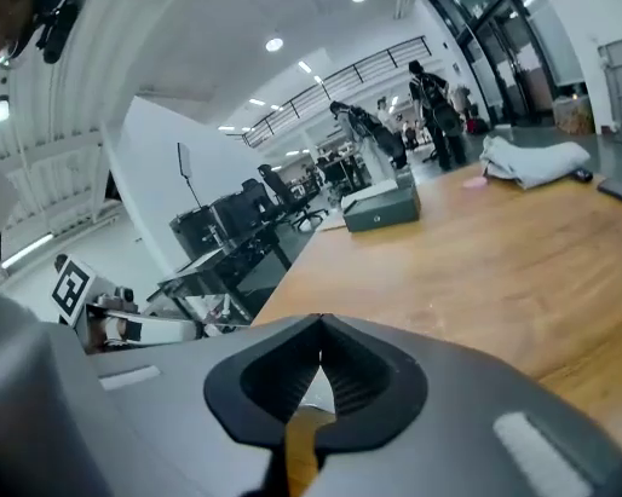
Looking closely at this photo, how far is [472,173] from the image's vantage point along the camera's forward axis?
528 millimetres

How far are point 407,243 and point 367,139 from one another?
2153 millimetres

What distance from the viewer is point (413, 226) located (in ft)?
1.532

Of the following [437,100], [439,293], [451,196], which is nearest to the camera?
[439,293]

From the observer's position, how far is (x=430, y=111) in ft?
5.607

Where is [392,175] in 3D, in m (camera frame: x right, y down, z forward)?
(1.090, -0.960, 2.189)

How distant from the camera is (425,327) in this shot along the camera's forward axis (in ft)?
0.744

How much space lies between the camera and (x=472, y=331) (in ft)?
0.583

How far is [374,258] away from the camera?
1.446 feet

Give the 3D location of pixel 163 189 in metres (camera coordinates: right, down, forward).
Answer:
(-1.940, -0.729, 1.985)

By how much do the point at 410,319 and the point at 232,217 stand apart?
298.3cm

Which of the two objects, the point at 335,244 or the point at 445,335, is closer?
the point at 445,335

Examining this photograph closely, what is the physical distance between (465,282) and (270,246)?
100.0 centimetres

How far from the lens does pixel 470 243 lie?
0.297 meters

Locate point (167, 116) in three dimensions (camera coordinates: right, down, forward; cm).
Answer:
(-270.1, -233.7, 240.7)

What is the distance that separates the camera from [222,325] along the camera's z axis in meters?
1.438

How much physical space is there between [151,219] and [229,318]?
1486 mm

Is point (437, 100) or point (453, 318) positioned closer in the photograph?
point (453, 318)

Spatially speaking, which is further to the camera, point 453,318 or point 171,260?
point 171,260

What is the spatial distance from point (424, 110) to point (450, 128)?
1.422 ft

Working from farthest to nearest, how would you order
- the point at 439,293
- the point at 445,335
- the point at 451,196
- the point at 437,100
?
the point at 437,100 > the point at 451,196 > the point at 439,293 > the point at 445,335

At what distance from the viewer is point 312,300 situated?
0.420m

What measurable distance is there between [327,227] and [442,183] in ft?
1.709
